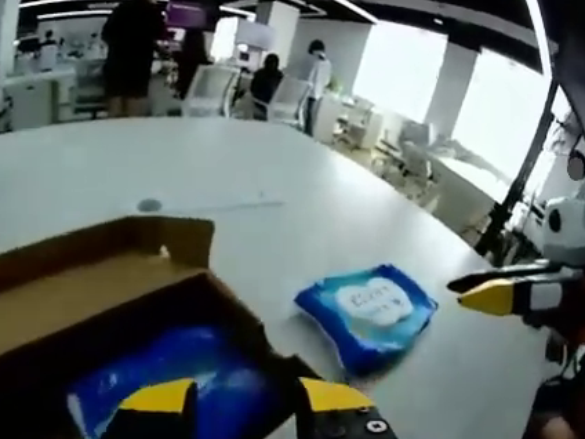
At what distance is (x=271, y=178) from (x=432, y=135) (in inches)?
156.21

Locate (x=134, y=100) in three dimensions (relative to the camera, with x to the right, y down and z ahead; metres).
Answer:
(-1.354, -1.120, 2.192)

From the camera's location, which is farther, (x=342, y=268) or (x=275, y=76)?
(x=275, y=76)

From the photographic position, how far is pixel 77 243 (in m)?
0.25

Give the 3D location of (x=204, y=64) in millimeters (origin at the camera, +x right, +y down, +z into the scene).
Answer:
(-727, -1428, 2297)

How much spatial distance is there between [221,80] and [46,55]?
12.221ft

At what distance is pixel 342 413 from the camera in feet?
0.25

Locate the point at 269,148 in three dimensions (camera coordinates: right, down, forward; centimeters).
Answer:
(-6.1, -20.4, 82.1)

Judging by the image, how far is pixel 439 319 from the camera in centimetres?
38.4

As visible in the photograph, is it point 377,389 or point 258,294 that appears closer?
point 377,389

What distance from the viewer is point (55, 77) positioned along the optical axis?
6.370 feet

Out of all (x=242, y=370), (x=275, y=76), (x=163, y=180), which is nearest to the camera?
(x=242, y=370)

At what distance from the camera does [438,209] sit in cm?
237.0

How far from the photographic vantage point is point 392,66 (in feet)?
15.66

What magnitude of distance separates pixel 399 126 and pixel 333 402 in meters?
5.23

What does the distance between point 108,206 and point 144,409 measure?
15.73 inches

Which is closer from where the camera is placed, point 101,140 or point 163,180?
point 163,180

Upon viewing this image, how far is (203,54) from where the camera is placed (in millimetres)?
2262

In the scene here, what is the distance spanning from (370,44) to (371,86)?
0.95 meters

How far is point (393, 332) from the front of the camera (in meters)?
0.28

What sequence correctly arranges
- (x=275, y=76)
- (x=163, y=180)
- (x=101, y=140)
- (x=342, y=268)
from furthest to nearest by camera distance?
(x=275, y=76) > (x=101, y=140) > (x=163, y=180) > (x=342, y=268)

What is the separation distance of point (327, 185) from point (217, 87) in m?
2.13

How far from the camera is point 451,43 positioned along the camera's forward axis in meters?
3.88
